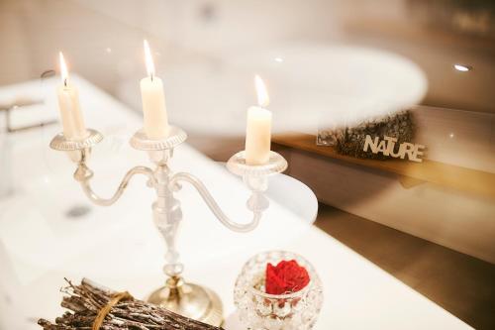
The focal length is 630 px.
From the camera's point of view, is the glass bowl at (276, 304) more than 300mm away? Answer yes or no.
yes

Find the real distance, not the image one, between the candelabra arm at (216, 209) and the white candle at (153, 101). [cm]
Approximately 13cm.

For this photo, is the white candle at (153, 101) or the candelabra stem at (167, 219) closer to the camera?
Pretty sure it's the white candle.

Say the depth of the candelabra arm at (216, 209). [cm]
Roughly 66cm from the viewpoint.

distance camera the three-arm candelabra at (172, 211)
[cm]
The depth is 71cm.

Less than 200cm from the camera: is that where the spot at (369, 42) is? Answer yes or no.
yes

